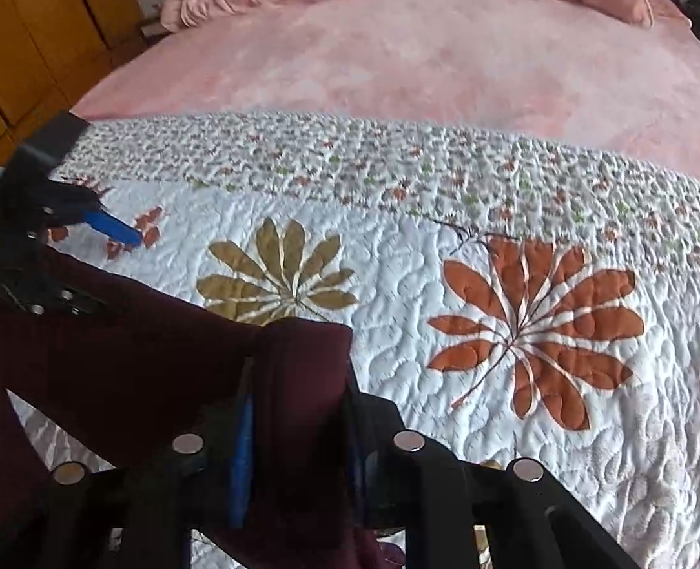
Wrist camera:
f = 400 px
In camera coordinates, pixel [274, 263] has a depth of 323 mm.
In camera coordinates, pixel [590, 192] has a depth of 317 mm.
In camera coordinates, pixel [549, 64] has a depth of 487 mm.
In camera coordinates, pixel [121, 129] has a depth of 559 mm.
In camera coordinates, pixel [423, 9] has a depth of 705 mm.
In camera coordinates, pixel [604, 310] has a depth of 247 mm.
